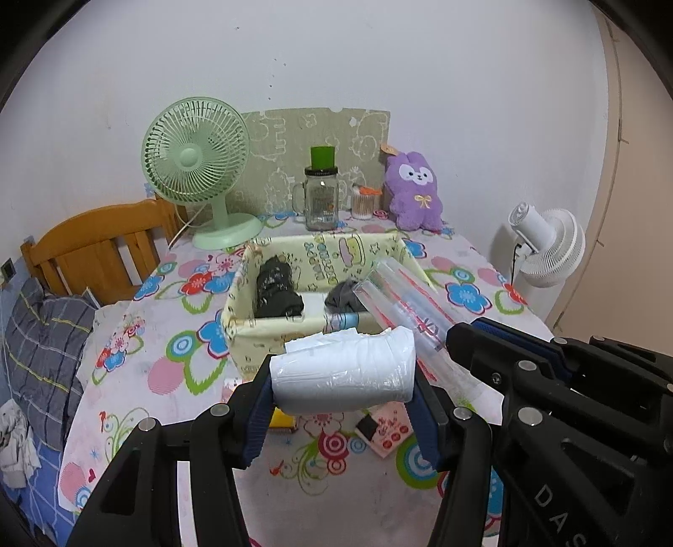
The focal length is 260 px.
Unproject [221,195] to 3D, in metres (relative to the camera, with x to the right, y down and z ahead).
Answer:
(-0.228, -0.191, 0.436)

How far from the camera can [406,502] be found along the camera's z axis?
16.0cm

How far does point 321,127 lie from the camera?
54.1 cm

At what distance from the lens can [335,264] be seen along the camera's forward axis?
0.336m

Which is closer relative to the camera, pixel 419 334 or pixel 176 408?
pixel 419 334

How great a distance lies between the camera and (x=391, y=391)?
9.3 centimetres

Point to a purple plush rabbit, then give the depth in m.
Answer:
(414, 194), 0.550 m

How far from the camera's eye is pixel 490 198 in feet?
2.320

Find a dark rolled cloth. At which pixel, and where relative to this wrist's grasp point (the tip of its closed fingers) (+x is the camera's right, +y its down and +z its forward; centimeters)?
(278, 286), offset (-6.9, -4.3, 15.6)

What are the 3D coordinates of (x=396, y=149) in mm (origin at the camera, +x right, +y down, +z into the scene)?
(147, -377, 588)

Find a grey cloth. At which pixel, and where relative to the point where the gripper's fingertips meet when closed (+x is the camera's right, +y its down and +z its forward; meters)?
[343, 295], offset (0.005, -0.034, 0.150)

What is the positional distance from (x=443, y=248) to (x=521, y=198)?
536 mm

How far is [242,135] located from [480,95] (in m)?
0.660

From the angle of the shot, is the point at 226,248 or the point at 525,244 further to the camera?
the point at 525,244

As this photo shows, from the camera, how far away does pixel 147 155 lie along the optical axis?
0.325m

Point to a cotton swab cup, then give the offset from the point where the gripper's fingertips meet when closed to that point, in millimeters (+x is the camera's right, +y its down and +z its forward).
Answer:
(364, 202), offset (61, -255, 465)

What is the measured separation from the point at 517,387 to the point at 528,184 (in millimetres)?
972

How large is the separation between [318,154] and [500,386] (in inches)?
20.39

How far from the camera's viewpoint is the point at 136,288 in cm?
68.7

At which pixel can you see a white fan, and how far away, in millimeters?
(547, 244), 596 millimeters

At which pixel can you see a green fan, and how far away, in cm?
[198, 168], 36.3 cm

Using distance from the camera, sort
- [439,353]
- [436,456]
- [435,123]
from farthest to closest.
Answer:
1. [435,123]
2. [439,353]
3. [436,456]

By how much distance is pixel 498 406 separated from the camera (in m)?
0.228
